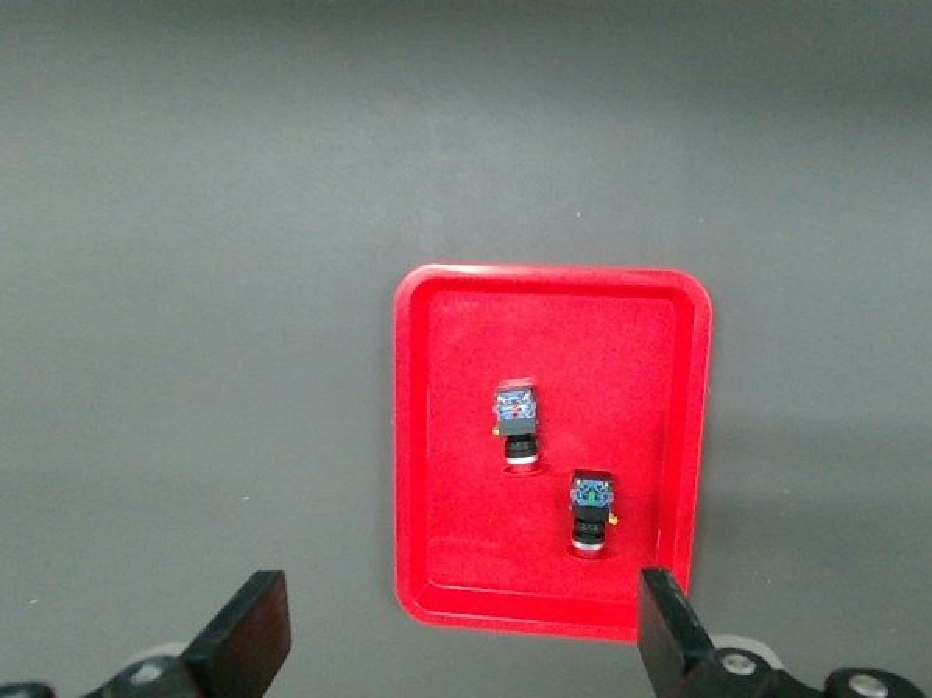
- Tell me if the tray seen at <454, 466> is further right than the fingers.
- no
- what is distance of the buttons seen at <518, 421> to the camera
Roughly is fine. Tell me briefly.
- From where the picture was taken, the buttons seen at <518, 421> is about 0.52 meters away.
- Distance from the jaw tips to the tray seen at <454, 466> along the approach axis? Roughly is fine. Tell me briefly.
- The axial distance from the jaws to the tray seen at <454, 466> is 0.40 meters.
- Horizontally speaking, is the buttons seen at <518, 421> right of the tool tip?
- yes
